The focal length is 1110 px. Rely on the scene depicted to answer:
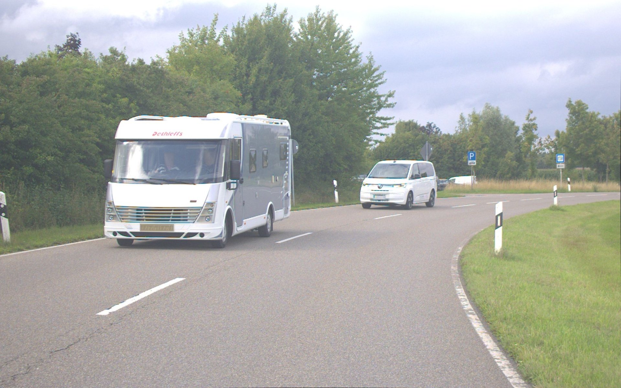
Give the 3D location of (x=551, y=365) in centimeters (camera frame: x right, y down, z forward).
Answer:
(188, 135, 858)

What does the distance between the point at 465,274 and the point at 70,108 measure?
16707mm

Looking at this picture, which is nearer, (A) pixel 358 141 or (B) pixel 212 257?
(B) pixel 212 257

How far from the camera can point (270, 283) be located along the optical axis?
1486cm

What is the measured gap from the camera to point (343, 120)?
55352 millimetres

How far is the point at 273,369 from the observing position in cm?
853

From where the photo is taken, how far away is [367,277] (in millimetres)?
15900

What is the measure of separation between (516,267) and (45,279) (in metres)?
7.27

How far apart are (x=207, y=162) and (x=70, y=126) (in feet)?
18.4

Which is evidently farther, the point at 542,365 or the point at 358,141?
the point at 358,141

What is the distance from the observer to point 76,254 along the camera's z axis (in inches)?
744

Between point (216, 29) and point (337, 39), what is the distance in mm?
6045

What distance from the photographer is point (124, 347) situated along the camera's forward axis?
9407 millimetres

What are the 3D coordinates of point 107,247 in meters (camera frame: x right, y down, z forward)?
(-3.76, 1.07, 20.74)

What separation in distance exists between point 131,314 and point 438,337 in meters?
3.21

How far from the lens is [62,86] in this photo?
105 ft

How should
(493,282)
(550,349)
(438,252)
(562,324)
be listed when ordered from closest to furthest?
1. (550,349)
2. (562,324)
3. (493,282)
4. (438,252)

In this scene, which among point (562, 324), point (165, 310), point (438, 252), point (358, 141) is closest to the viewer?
point (562, 324)

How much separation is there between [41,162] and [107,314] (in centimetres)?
1900

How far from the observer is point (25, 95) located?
91.5 feet

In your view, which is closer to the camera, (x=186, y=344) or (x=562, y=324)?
(x=186, y=344)

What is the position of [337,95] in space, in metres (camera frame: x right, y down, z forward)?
(1.41, -4.58, 54.06)

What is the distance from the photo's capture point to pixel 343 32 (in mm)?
54937
